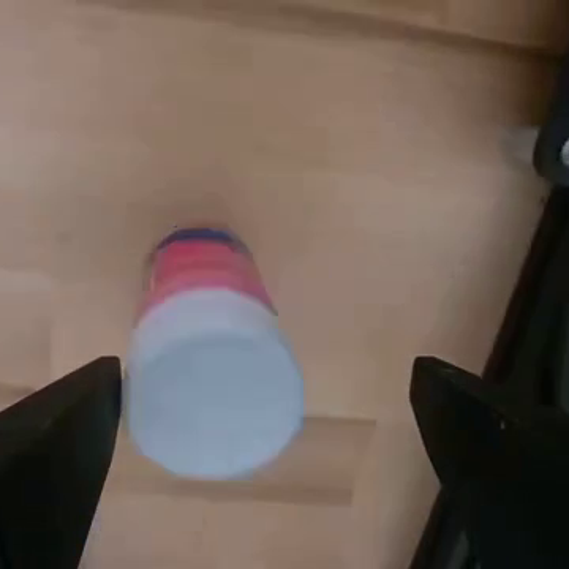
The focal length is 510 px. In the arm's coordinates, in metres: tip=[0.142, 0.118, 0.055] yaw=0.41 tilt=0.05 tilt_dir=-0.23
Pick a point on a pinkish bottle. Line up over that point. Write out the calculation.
Pinkish bottle: at (209, 372)
Spot straight below the gripper: (274, 375)
Gap right in the image: about -0.014 m
Gap up in the image: about 0.004 m
Image right, in the arm's axes = (cos(yaw), sin(yaw)) = (cos(0.41), sin(0.41)) = (0.917, 0.399)
Image up, in the arm's axes = (-sin(yaw), cos(yaw)) = (-0.399, 0.917)
Move = gap right * image right + gap up * image up = -0.014 * (0.917, 0.399) + 0.004 * (-0.399, 0.917) = (-0.014, -0.002) m
Target = tip + move = (0.142, 0.118) + (-0.014, -0.002) = (0.128, 0.116) m
Distance to move = sqrt((-0.014)^2 + (-0.002)^2) = 0.014 m
Lined up already (within 0.02 m)? 0.014 < 0.02, so yes
